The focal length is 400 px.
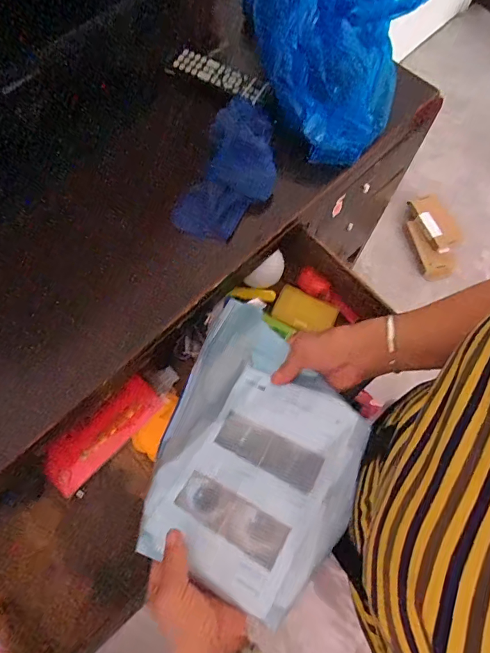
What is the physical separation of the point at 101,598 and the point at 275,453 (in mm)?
309

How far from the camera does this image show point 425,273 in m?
1.45

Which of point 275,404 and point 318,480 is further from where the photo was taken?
point 275,404

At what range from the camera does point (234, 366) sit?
1.677 feet

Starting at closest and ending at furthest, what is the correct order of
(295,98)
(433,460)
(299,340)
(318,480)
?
(433,460)
(318,480)
(299,340)
(295,98)

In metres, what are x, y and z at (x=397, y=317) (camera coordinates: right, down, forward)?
(0.165, -0.010, 0.436)

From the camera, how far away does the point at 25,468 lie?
0.56 meters

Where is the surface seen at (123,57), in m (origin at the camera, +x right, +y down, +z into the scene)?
(-0.185, -0.410, 0.603)

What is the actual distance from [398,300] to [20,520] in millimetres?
1289

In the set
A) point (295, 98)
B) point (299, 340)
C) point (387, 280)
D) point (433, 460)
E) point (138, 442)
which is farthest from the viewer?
point (387, 280)

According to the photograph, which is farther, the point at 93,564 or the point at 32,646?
the point at 93,564

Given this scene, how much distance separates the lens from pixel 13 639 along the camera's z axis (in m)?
0.46

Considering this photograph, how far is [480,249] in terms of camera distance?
1.47m

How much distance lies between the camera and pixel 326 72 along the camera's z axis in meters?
0.54

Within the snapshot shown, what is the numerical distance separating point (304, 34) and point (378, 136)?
17.6cm

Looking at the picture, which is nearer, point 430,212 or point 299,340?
point 299,340

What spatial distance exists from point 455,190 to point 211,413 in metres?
1.57

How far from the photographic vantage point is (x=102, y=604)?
1.694 ft

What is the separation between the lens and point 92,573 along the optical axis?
0.53 m

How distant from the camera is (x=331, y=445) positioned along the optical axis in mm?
426

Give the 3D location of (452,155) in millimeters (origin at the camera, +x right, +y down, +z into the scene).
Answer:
(867, -713, 1670)

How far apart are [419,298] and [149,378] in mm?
1150

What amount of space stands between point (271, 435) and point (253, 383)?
0.214 ft
